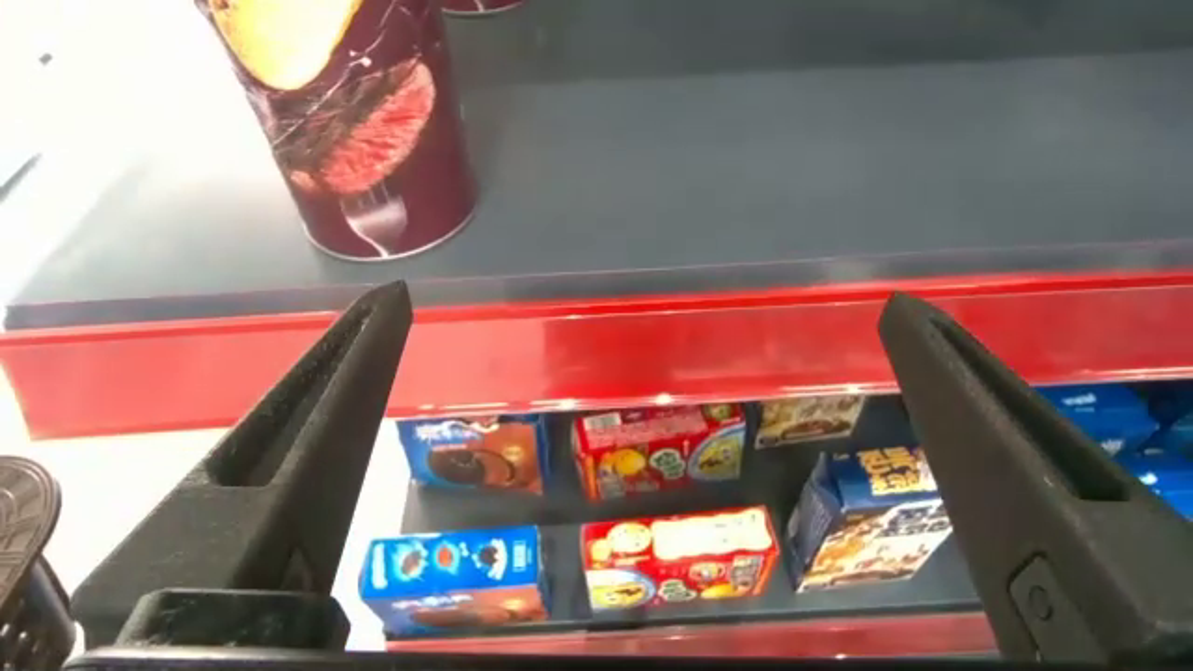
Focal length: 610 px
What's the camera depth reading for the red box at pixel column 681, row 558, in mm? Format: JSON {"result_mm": 486}
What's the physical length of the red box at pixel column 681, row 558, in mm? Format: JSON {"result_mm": 157}
